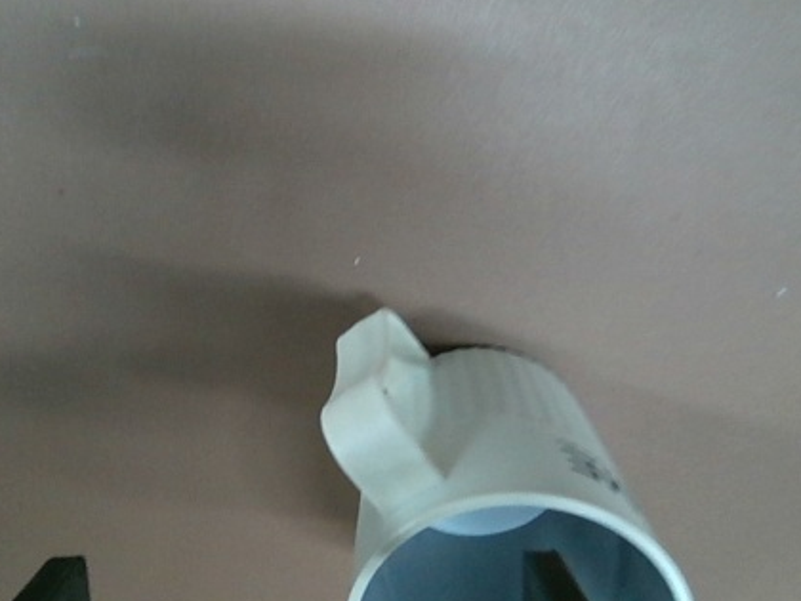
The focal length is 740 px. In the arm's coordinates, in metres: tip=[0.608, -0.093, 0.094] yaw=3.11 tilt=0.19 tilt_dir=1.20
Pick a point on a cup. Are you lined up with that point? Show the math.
Cup: at (477, 445)
Going straight down, the gripper lands at: (340, 388)
Offset right in the picture ≈ 0.040 m
Offset up in the picture ≈ 0.013 m (as if seen from straight overhead; perspective puts the point's pixel below the landing spot)
Picture right, in the arm's axes = (cos(yaw), sin(yaw)) = (cos(3.11), sin(3.11)) = (-1.000, 0.032)
Picture up, in the arm's axes = (-sin(yaw), cos(yaw)) = (-0.032, -1.000)
Move = offset right * picture right + offset up * picture up = 0.040 * (-1.000, 0.032) + 0.013 * (-0.032, -1.000) = (-0.040, -0.012) m
Target = tip + move = (0.608, -0.093) + (-0.040, -0.012) = (0.568, -0.105) m
Length of the move = sqrt((-0.040)^2 + (-0.012)^2) = 0.042 m
Lined up (within 0.02 m)? 0.042 >= 0.02, so no
